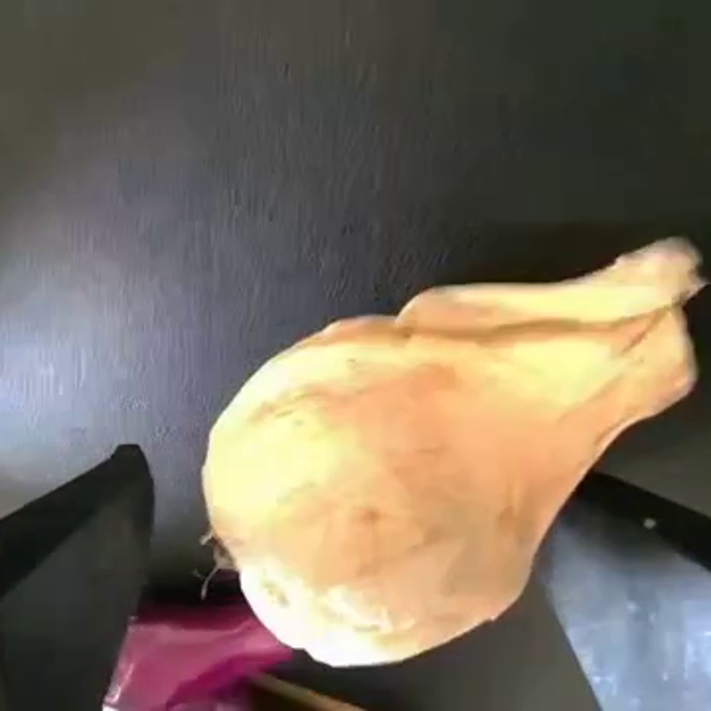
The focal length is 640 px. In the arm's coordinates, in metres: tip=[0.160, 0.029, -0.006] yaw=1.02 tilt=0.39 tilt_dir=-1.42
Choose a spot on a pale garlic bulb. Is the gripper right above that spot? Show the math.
Pale garlic bulb: at (435, 494)
Going straight down, the gripper lands at: (341, 473)
Error right in the image ≈ 0.015 m
Error up in the image ≈ 0.020 m (measured parallel to the ground, though from here the point appears below the landing spot)
Image right, in the arm's axes = (cos(yaw), sin(yaw)) = (cos(1.02), sin(1.02)) = (0.523, 0.852)
Image up, in the arm's axes = (-sin(yaw), cos(yaw)) = (-0.852, 0.523)
Move = error right × image right + error up × image up = 0.015 × (0.523, 0.852) + 0.020 × (-0.852, 0.523) = (-0.009, 0.023) m
New position = tip + move = (0.160, 0.029) + (-0.009, 0.023) = (0.151, 0.052) m
Length of the move = √((-0.009)² + 0.023²) = 0.025 m
Lined up (within 0.02 m)? 0.025 ≥ 0.02, so no
